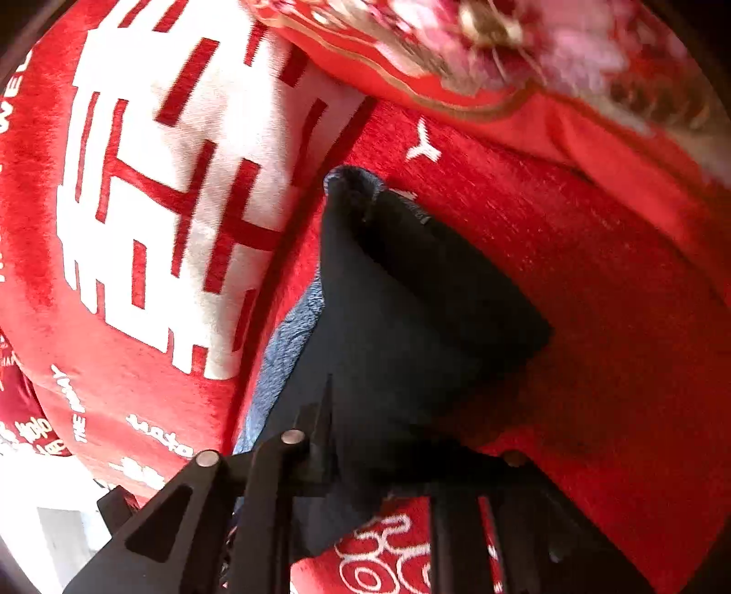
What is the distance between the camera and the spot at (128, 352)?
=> 26.5 centimeters or so.
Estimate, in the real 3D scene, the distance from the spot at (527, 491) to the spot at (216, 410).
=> It's about 40.5 centimeters.
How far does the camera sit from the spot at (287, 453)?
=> I'd estimate 7.1 centimeters.
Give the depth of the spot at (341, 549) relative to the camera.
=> Roughly 14.9 centimeters.
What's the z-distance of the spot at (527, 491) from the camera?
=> Its depth is about 5.3 centimeters.
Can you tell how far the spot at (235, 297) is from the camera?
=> It's roughly 27.2 centimeters from the lens.
